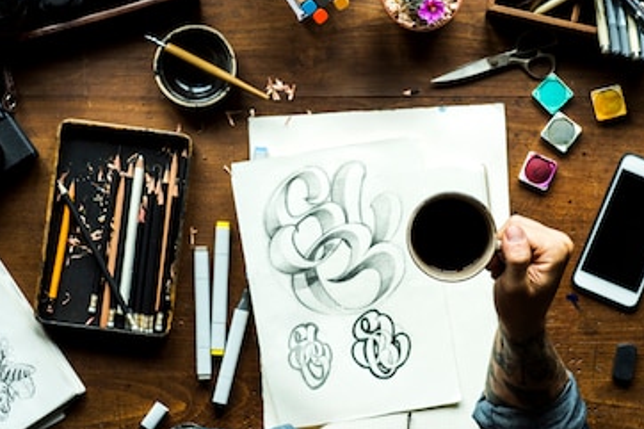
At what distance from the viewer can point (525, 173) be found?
1.32 meters

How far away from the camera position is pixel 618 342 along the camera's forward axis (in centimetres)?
131

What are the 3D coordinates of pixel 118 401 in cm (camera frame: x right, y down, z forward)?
(-26, 24, 135)

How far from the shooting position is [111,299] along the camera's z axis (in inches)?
52.9

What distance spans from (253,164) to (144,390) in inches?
12.6

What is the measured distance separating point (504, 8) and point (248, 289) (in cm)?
48

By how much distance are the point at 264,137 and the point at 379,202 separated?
0.17 m

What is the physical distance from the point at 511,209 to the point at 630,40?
255 millimetres

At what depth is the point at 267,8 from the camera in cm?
137

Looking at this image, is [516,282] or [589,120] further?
[589,120]

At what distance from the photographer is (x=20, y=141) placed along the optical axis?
1.36 m

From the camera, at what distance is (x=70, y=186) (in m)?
1.37

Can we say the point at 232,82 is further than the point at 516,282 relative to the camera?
Yes

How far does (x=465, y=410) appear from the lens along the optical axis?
132cm

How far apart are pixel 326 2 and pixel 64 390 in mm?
589

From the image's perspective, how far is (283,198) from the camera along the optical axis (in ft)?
4.44

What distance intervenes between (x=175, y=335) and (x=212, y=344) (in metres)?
0.05

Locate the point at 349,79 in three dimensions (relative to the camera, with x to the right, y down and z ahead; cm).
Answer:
(4, -17, 136)

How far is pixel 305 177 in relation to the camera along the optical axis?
4.45ft

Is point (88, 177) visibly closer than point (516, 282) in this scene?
No

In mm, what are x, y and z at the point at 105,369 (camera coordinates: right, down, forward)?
(-275, 198, 1359)
